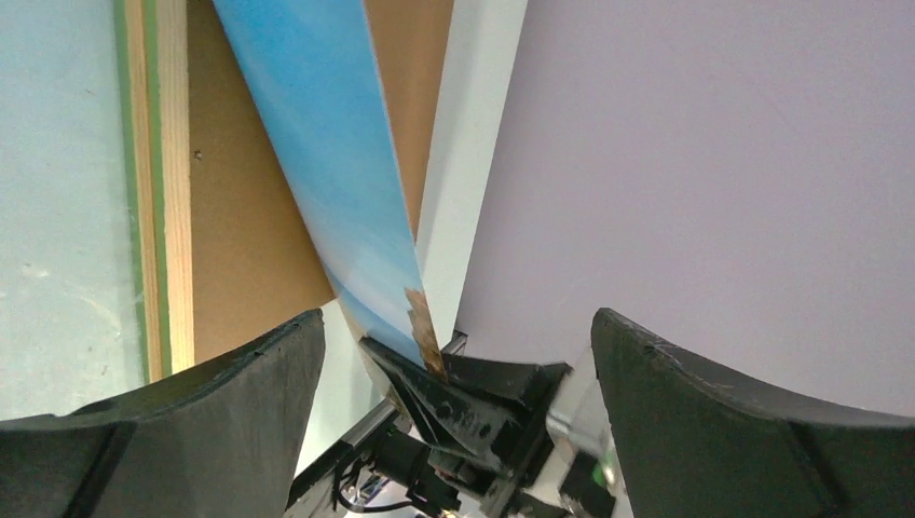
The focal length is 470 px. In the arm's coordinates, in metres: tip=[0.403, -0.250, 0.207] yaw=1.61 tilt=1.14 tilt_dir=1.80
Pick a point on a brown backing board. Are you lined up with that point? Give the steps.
Brown backing board: pixel (258, 274)
Going straight down, the gripper lands at: (78, 188)
Gap right in the image ≈ 0.074 m
Gap up in the image ≈ -0.114 m
Image right, in the arm's axes = (cos(yaw), sin(yaw)) = (cos(1.61), sin(1.61)) = (-0.039, 0.999)
Image up, in the arm's axes = (-sin(yaw), cos(yaw)) = (-0.999, -0.039)
Move = gap right × image right + gap up × image up = 0.074 × (-0.039, 0.999) + (-0.114) × (-0.999, -0.039) = (0.111, 0.078) m
New position = tip + move = (0.403, -0.250) + (0.111, 0.078) = (0.514, -0.172) m
Length of the move = √(0.111² + 0.078²) = 0.136 m
Lined up (within 0.02 m)? 0.136 ≥ 0.02, so no
